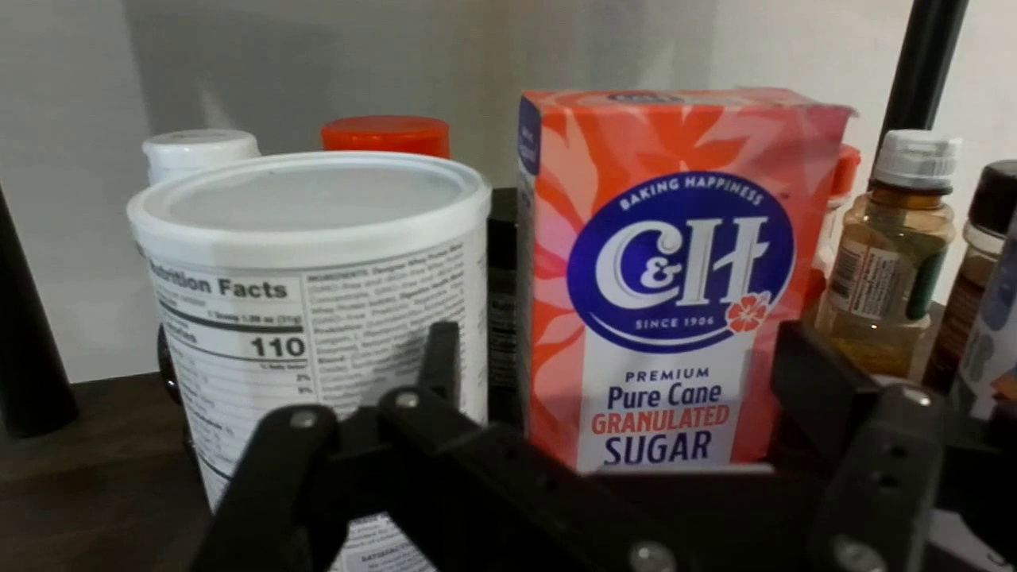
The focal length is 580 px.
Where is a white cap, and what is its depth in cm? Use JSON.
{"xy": [916, 161], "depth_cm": 24.5}
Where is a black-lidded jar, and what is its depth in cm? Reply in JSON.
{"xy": [994, 203], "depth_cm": 21.6}
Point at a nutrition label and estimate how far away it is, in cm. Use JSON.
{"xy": [288, 336], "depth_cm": 14.5}
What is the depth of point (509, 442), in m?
0.095
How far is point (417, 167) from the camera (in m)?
0.203
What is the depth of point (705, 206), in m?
0.180
